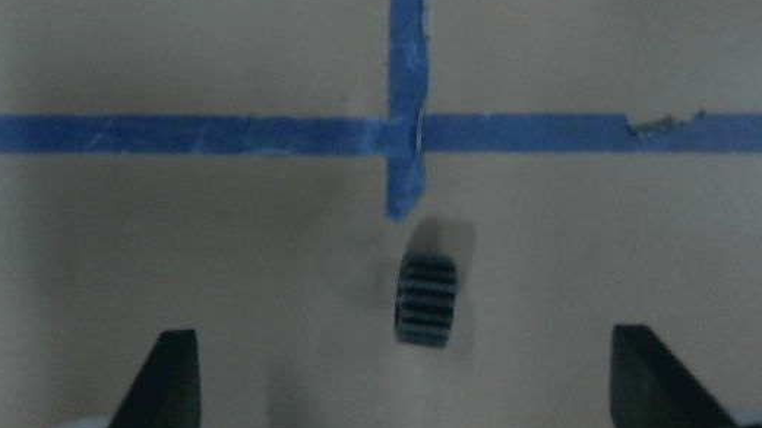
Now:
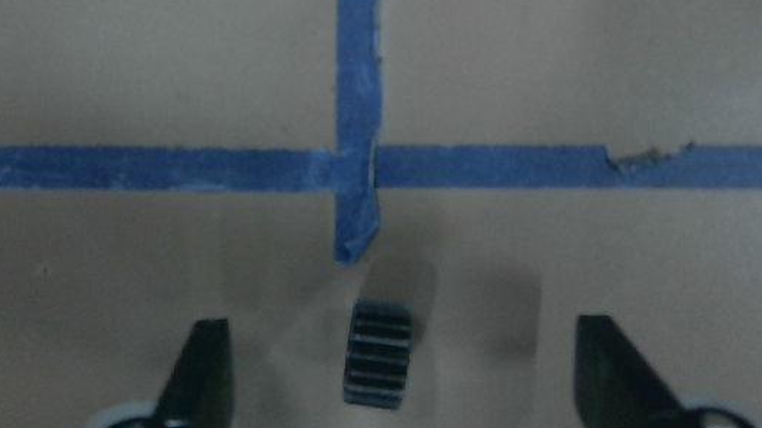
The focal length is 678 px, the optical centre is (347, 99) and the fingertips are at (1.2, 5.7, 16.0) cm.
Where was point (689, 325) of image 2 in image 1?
[700, 274]
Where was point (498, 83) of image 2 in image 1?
[530, 59]
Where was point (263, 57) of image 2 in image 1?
[325, 36]
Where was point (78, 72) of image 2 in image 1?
[164, 50]
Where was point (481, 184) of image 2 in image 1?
[515, 149]
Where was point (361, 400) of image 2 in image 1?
[413, 339]
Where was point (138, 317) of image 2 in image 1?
[213, 268]
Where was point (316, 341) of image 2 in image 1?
[369, 289]
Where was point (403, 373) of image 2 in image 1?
[449, 314]
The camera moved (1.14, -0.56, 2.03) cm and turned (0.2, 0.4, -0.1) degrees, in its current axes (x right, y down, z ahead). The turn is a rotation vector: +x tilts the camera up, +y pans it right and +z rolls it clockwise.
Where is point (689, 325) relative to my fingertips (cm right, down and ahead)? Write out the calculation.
Match in image 1: (700, 274)
Lens distortion: small
Without the rotation = (700, 274) rotated by (-0.2, -0.4, 0.1) degrees = (694, 277)
Disparity in y = 277 - 325 = -48 px
Pixels from centre = 277 - 99 = 178 px
Depth = (focal length × move down - pixels from centre × move ahead) / disparity = (678 × (-0.56) - 178 × 2.03) / (-48) = (-379.68 - 361.34) / (-48) = -741.02 / (-48) = 15.4 cm
Right of the camera = (x - centre x) × depth / focal length = (689 - 347) × 15.4 / 678 = 7.8 cm
Down from the camera = (y - centre y) × depth / focal length = (325 - 99) × 15.4 / 678 = 5.1 cm
From the fingertips = (right, down, depth) - fingertips = (7.8, 5.1, 15.4) - (1.2, 5.7, 16.0) = (6.6, -0.6, -0.6) cm
Between the fingers? no
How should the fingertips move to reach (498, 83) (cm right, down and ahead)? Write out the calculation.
Match in image 1: (530, 59)
Lens distortion: small
Without the rotation = (530, 59) rotated by (-0.2, -0.4, 0.1) degrees = (525, 62)
Disparity in x = 525 - 498 = 27 px
Pixels from centre = 525 - 347 = 178 px
Depth = (focal length × move right - pixels from centre × move ahead) / disparity = (678 × 1.14 - 178 × 2.03) / 27 = (772.92 - 361.34) / 27 = 411.58 / 27 = 15.2 cm
Right of the camera = (x - centre x) × depth / focal length = (498 - 347) × 15.2 / 678 = 3.4 cm
Down from the camera = (y - centre y) × depth / focal length = (83 - 99) × 15.2 / 678 = -0.4 cm
From the fingertips = (right, down, depth) - fingertips = (3.4, -0.4, 15.2) - (1.2, 5.7, 16.0) = (2.2, -6.1, -0.8) cm
Between the fingers? no
